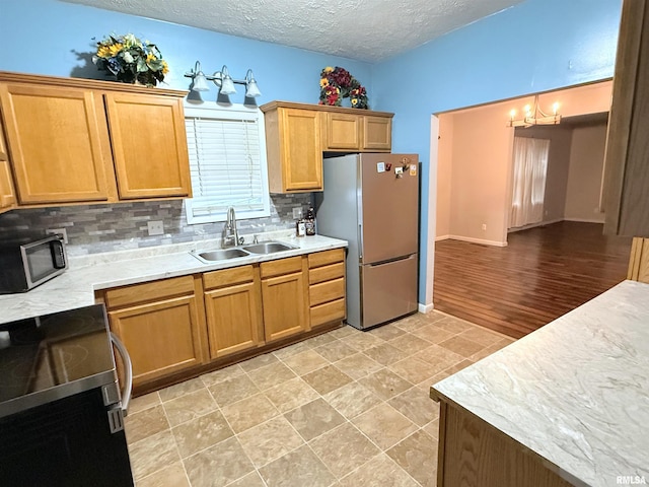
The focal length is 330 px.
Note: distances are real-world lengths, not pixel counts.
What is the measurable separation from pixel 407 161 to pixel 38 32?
2940 millimetres

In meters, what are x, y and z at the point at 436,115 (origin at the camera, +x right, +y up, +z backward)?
(1.11, 1.27, -3.24)

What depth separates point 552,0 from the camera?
2279mm

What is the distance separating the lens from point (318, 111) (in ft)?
10.0

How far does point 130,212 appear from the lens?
2.61 meters

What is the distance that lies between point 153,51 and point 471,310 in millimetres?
3788

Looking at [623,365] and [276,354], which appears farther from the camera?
[276,354]

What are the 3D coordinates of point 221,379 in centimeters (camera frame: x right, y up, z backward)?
(-79, -105, -253)

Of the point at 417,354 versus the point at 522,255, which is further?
the point at 522,255

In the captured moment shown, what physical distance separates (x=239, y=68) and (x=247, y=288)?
195 cm

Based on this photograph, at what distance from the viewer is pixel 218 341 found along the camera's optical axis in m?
2.57

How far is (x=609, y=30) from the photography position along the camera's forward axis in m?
2.05

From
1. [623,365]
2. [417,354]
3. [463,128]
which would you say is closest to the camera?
[623,365]

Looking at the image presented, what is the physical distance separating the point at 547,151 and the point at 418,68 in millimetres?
6624

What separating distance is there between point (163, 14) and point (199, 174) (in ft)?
3.90

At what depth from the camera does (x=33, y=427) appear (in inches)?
40.5

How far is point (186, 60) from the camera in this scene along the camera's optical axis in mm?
2688

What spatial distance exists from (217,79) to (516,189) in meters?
7.06

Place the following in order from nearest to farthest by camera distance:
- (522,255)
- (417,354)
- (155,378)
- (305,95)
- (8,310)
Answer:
(8,310) → (155,378) → (417,354) → (305,95) → (522,255)

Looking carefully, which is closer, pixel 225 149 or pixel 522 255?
pixel 225 149

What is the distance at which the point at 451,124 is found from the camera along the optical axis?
6.95 m

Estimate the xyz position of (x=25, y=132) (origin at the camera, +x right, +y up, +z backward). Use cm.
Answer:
(-177, 66, -195)

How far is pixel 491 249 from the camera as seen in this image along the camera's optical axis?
20.6 ft
